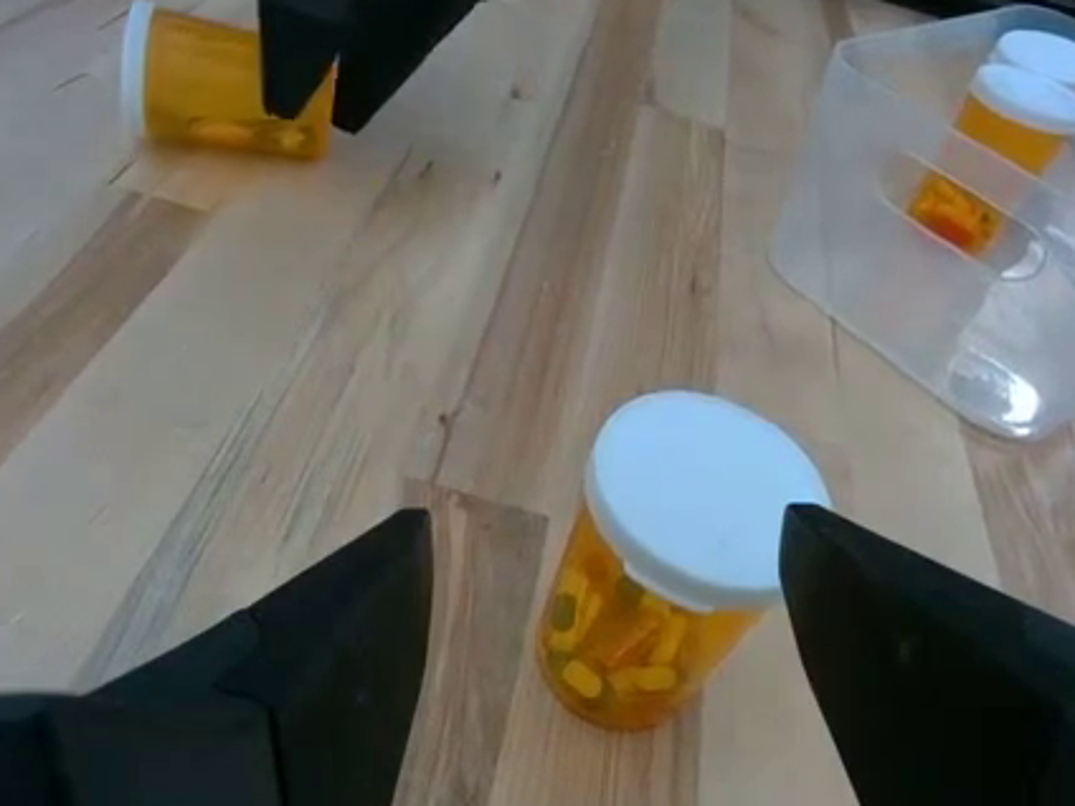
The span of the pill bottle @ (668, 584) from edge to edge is 1.5 inches.
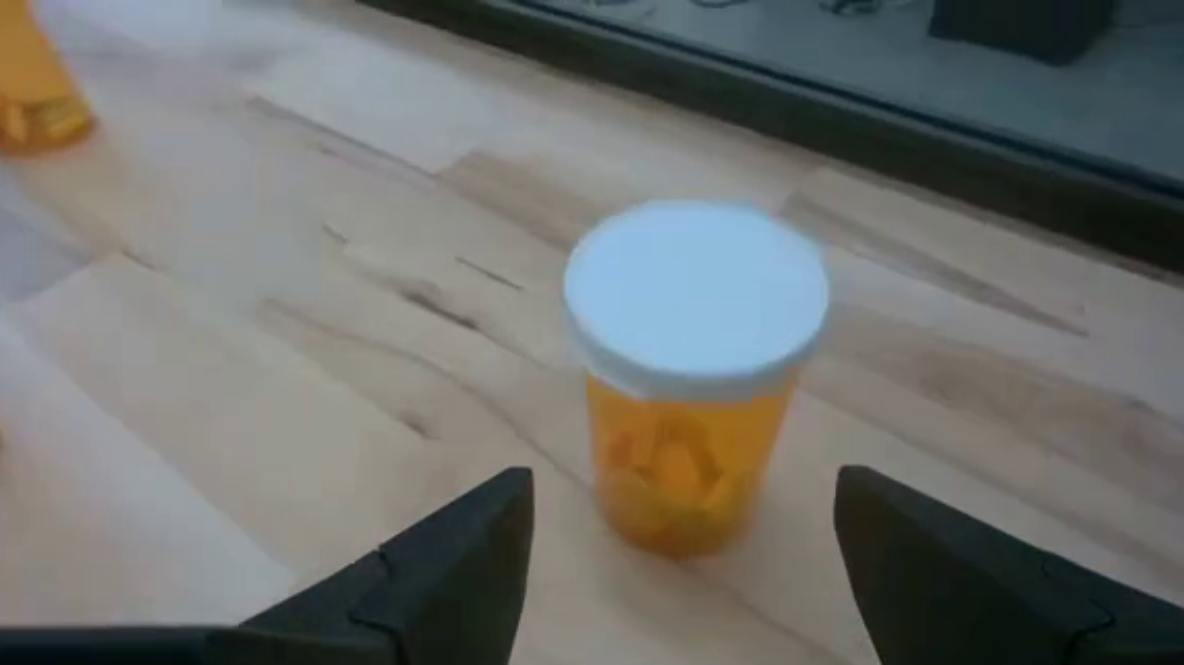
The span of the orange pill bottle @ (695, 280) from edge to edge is 1.6 inches.
